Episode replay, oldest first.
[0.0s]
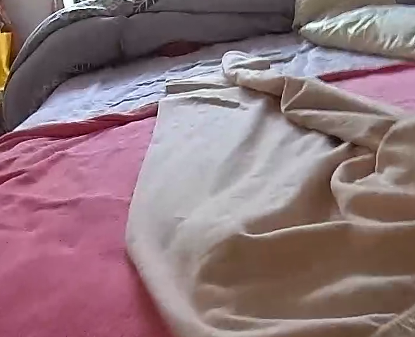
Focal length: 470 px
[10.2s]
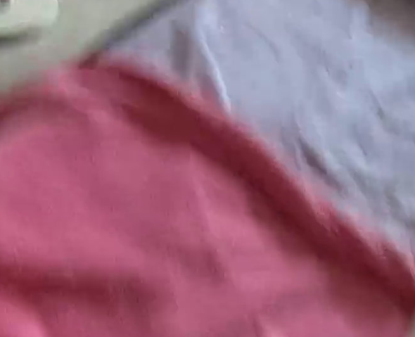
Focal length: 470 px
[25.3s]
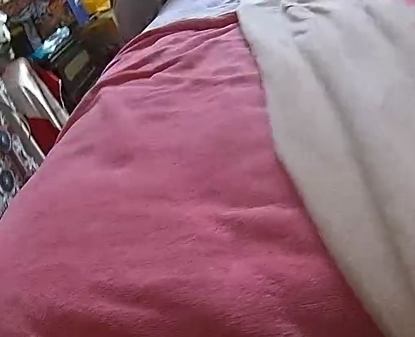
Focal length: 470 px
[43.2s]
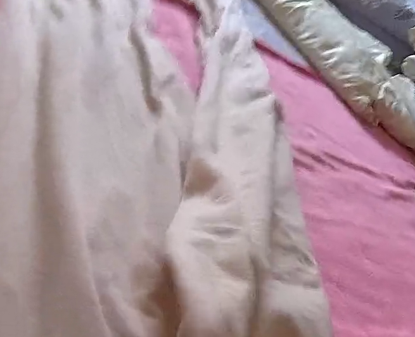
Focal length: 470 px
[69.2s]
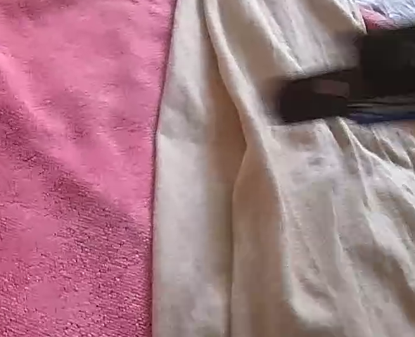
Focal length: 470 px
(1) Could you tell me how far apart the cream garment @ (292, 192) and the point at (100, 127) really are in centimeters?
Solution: 8.8 cm
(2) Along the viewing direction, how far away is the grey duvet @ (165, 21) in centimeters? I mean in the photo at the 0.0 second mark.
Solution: 113.7 cm
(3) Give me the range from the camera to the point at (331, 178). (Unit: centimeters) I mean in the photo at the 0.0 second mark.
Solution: 28.7 cm
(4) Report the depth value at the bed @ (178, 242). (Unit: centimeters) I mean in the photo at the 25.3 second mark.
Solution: 23.3 cm
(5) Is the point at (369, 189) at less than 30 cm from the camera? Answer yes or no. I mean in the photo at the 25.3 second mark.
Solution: Yes
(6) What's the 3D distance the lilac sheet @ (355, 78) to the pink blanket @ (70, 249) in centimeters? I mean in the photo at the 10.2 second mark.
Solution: 29.6 cm
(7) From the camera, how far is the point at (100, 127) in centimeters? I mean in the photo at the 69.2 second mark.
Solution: 20.2 cm
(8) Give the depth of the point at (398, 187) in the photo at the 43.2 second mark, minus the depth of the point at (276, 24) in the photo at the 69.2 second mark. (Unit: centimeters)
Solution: 27.8 cm
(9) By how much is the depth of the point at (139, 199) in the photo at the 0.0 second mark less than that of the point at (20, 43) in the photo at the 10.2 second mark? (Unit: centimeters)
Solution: 75.0 cm
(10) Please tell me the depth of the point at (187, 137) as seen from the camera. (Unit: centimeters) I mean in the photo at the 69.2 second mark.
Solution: 21.5 cm
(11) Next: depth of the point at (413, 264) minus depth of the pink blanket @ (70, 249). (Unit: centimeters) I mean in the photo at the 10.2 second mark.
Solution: 5.7 cm
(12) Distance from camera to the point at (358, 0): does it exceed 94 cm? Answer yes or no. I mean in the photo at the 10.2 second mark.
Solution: No
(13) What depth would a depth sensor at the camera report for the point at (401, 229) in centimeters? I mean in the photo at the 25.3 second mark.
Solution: 17.4 cm
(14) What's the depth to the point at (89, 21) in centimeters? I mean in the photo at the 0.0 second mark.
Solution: 112.4 cm
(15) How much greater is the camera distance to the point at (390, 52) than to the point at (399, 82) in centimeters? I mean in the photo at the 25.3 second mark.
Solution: 5.5 cm
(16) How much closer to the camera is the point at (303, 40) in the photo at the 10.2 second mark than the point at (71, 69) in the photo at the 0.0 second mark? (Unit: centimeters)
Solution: 72.2 cm
